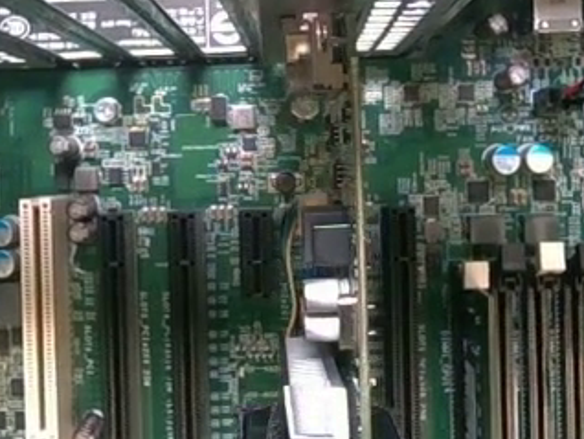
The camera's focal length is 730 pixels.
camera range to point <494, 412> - 21 centimetres
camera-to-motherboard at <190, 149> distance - 21 centimetres
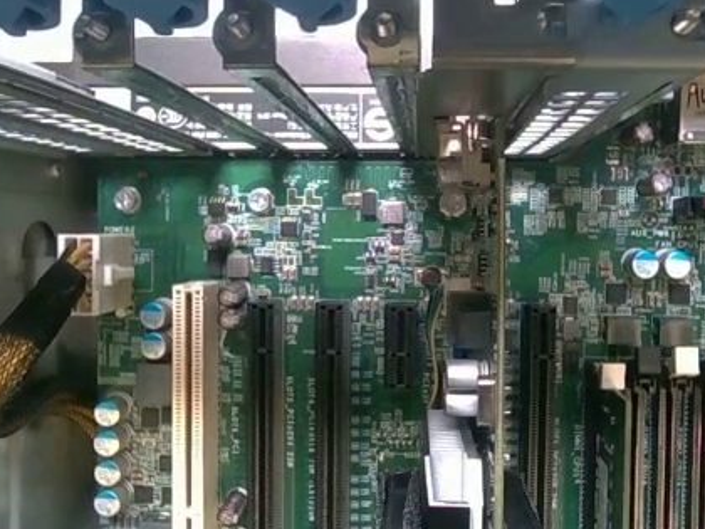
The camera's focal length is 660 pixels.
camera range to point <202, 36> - 10 centimetres
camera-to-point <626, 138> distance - 19 centimetres
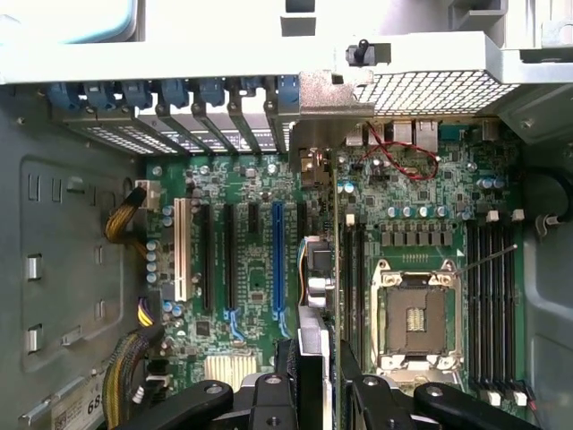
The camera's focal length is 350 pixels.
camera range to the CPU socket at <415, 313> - 30 centimetres
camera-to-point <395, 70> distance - 15 centimetres
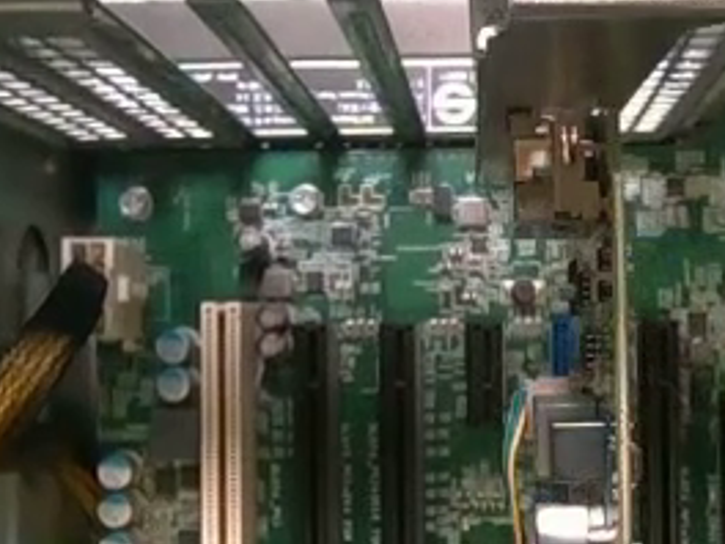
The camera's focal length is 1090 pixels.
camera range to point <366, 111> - 24 centimetres
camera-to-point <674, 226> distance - 26 centimetres
